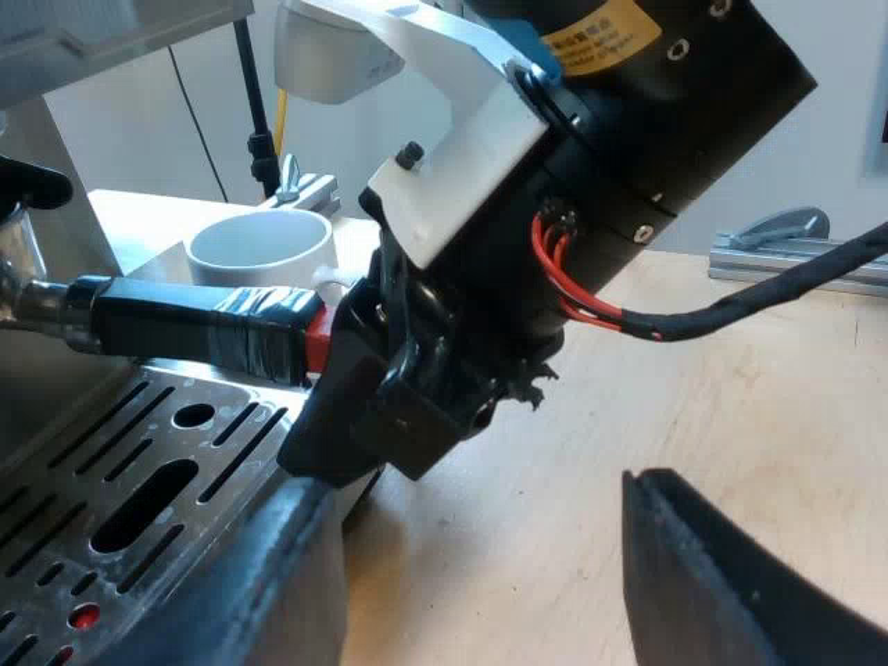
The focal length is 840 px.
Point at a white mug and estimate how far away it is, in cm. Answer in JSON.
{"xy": [264, 250], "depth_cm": 50.7}
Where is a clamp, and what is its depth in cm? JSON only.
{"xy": [791, 250], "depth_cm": 57.3}
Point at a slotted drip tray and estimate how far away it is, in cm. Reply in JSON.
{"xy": [126, 487], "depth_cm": 35.2}
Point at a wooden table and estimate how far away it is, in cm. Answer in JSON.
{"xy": [722, 401], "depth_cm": 47.2}
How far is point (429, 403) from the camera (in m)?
0.226
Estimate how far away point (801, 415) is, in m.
0.456
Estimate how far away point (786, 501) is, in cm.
40.1
